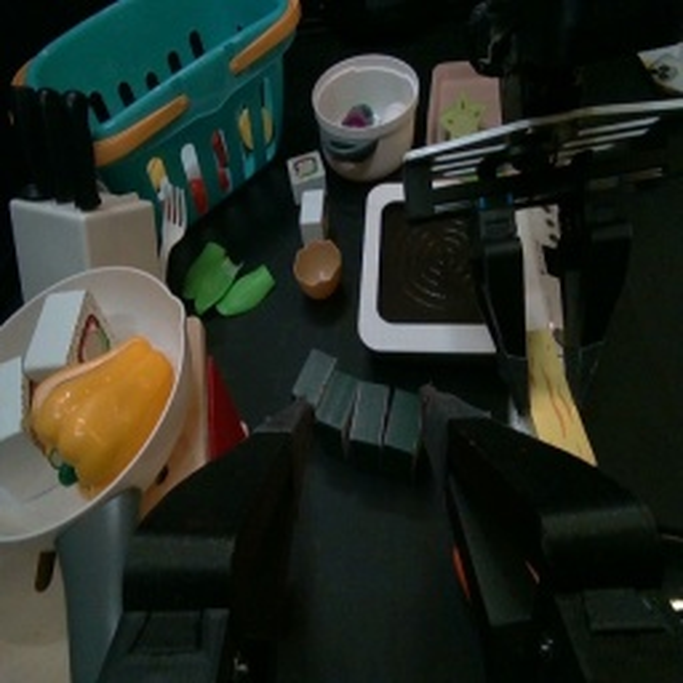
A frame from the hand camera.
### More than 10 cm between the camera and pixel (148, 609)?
nope

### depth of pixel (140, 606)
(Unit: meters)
roughly 0.071 m

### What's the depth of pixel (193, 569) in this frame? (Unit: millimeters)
roughly 71 mm

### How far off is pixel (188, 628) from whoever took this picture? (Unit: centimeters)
roughly 7.0 cm

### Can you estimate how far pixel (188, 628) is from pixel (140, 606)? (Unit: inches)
roughly 0.3 in

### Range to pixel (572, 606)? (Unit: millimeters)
roughly 69 mm

